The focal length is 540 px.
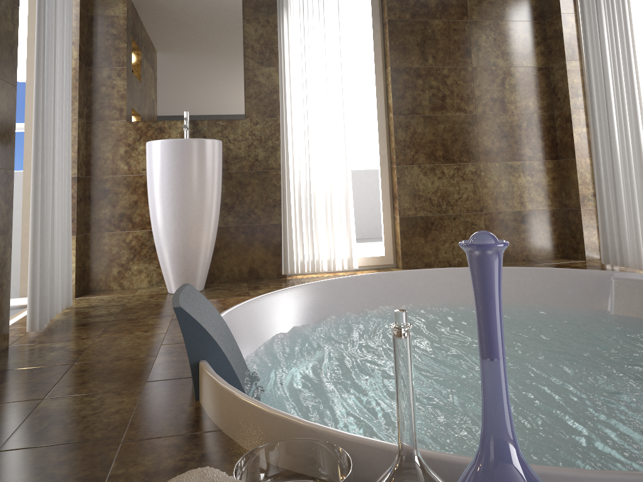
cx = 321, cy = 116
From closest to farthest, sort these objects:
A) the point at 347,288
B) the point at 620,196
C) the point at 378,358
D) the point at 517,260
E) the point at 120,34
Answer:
1. the point at 378,358
2. the point at 347,288
3. the point at 620,196
4. the point at 120,34
5. the point at 517,260

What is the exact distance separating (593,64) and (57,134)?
3278mm

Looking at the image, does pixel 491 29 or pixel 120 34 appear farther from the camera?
pixel 491 29

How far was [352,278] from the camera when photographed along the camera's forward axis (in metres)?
2.29

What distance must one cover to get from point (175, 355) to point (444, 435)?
0.83 metres

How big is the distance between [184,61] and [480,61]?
215cm

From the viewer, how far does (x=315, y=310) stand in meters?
2.09

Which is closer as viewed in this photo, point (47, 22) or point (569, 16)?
point (47, 22)

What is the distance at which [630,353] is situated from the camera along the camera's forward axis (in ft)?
5.11

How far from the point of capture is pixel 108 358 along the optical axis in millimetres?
1987

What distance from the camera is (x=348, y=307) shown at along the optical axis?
2186 millimetres

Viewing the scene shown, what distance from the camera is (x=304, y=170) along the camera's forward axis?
3.67m

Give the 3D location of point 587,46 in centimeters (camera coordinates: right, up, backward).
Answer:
(179, 47, -366)

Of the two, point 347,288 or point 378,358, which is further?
point 347,288

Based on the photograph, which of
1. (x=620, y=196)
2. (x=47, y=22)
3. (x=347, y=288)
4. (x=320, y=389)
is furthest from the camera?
(x=620, y=196)

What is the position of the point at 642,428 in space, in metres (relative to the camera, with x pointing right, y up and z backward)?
(0.65, -0.63, -1.10)

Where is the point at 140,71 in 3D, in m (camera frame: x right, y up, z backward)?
(-1.20, 0.30, -3.61)

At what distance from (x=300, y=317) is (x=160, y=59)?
2.21 meters

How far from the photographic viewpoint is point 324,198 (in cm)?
367

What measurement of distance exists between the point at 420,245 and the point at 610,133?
1.43 meters

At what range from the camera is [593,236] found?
3.81m

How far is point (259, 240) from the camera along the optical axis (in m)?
3.60

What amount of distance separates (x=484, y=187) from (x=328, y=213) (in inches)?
46.1
